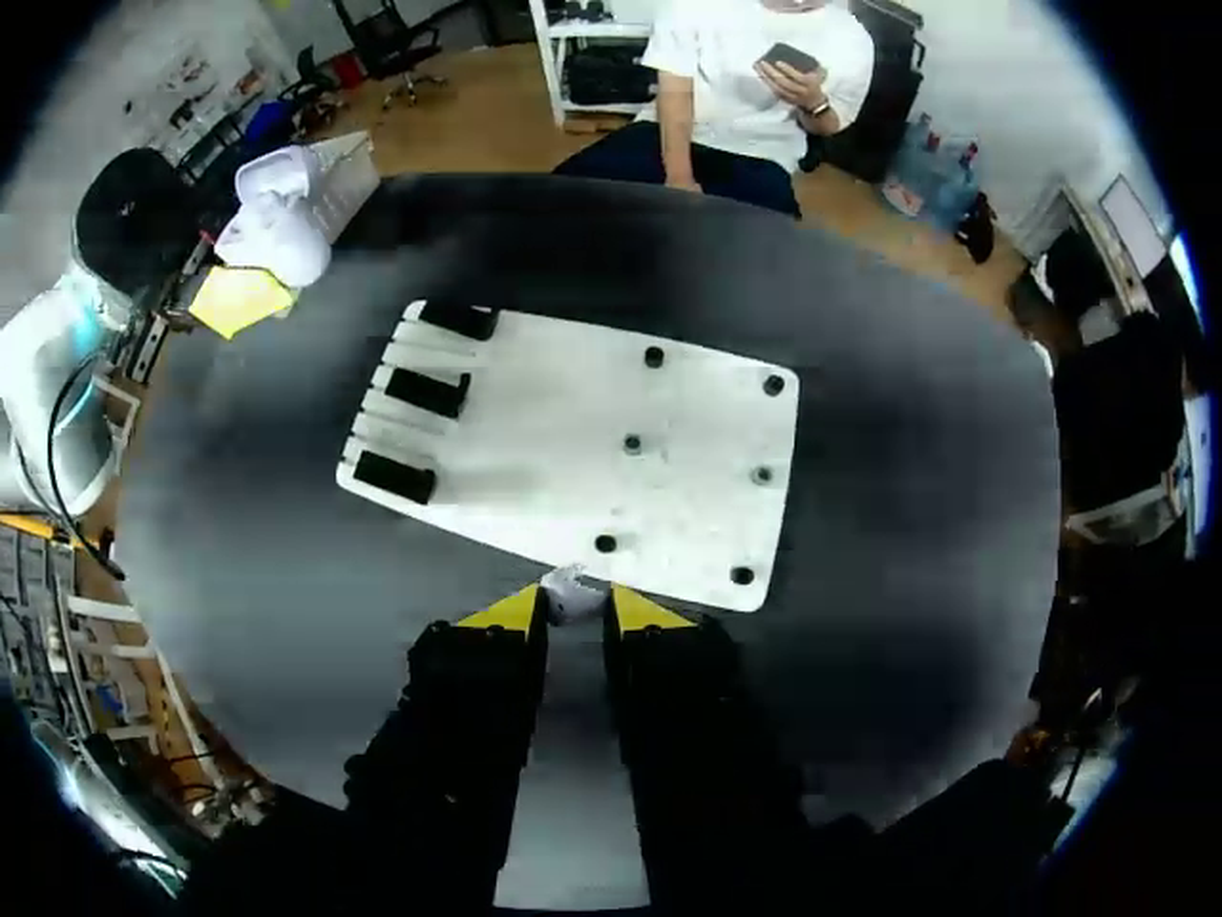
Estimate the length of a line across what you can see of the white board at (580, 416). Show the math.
Actual size ≈ 15.6 cm
Endpoints: (544, 562), (603, 328)
Apparent size = √((603 - 544)² + (562 - 328)²) = 241 px
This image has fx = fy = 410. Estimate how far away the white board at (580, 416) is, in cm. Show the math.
Distance from the camera = focal length · actual size / apparent size = 410 · 15.6 / 241 = 26.5 cm
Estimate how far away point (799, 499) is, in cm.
23.0
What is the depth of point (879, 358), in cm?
25.2
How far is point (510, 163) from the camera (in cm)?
144.6
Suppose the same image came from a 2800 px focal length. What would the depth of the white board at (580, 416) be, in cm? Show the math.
Distance from the camera = focal length · actual size / apparent size = 2800 · 15.6 / 241 = 181.2 cm
